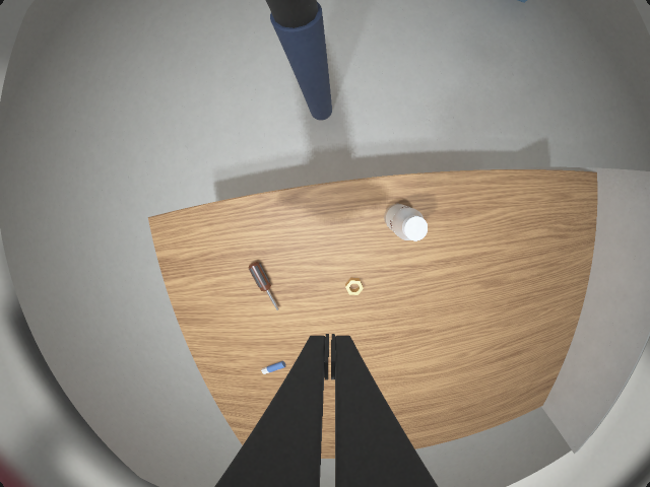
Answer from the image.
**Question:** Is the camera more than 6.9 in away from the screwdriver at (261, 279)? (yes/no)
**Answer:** yes

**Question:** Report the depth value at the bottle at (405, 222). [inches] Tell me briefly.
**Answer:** The bottle at (405, 222) lies at roughly 11.5 in from the camera.

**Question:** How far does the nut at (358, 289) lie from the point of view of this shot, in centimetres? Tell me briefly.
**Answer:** The camera sees the nut at (358, 289) at a depth of 41.4 cm.

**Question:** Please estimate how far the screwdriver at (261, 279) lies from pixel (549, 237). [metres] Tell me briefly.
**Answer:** The 3D distance between the screwdriver at (261, 279) and pixel (549, 237) comes to 0.585 m.

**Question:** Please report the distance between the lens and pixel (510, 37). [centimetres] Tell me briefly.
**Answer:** Measured from the camera, pixel (510, 37) is 73.8 cm away.

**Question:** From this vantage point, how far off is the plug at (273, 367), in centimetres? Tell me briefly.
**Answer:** The distance from the camera to the plug at (273, 367) is 46.3 cm.

